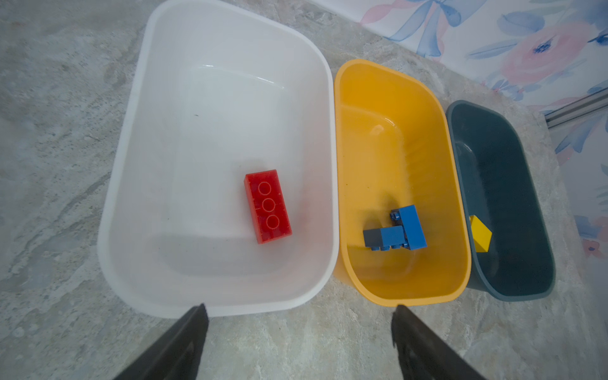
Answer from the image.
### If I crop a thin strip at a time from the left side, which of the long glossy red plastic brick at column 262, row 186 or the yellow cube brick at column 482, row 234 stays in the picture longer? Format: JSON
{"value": "the yellow cube brick"}

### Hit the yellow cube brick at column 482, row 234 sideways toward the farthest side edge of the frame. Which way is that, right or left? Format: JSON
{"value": "left"}

